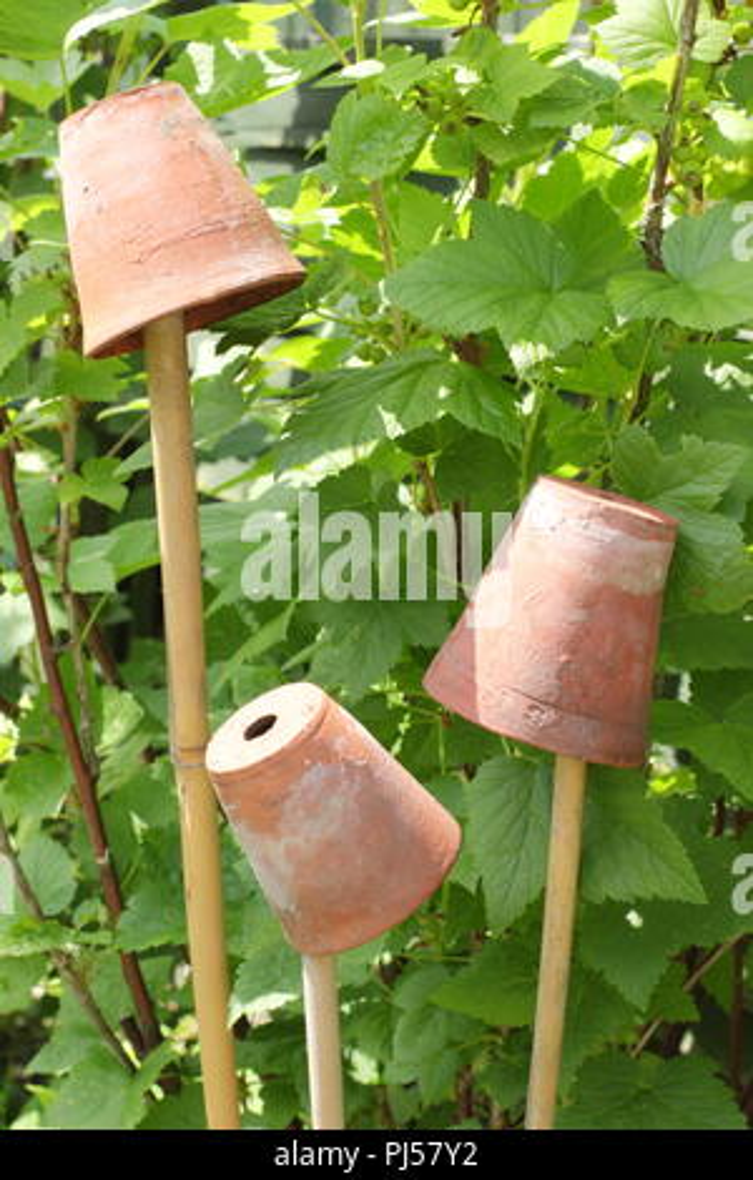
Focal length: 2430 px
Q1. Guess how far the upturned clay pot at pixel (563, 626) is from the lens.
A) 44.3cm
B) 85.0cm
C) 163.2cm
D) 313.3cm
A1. B

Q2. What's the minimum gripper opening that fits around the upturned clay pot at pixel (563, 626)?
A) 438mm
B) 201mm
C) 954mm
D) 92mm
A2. D

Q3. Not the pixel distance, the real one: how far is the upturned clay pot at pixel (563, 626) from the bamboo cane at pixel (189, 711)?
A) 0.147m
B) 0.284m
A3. A

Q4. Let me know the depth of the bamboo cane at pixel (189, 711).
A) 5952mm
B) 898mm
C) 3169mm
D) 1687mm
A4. B

